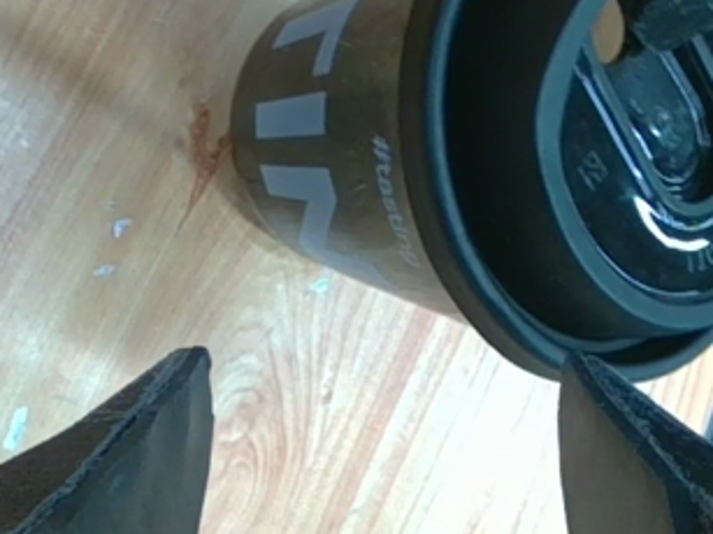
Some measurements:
Of the two, the spot at pixel (368, 40) and the spot at pixel (321, 391), the one nearest the camera is the spot at pixel (368, 40).
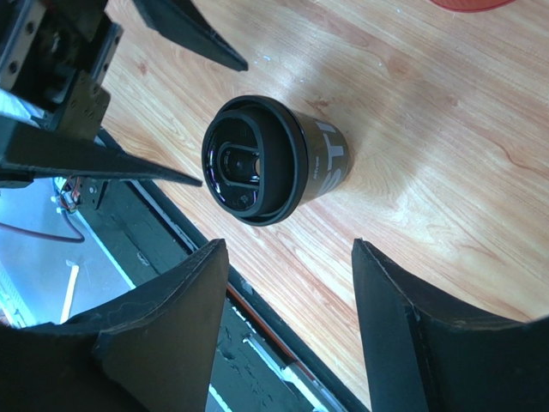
Of the two, the spot at pixel (208, 40) and the spot at pixel (202, 278), the one nearest the camera is the spot at pixel (202, 278).
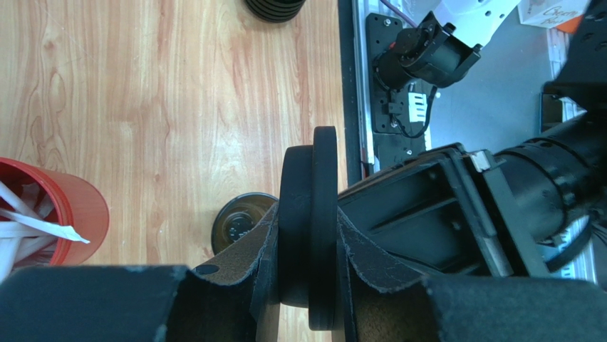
Of the two, the spot at pixel (578, 176) and the spot at pixel (206, 111), the one nearest the camera is the spot at pixel (578, 176).
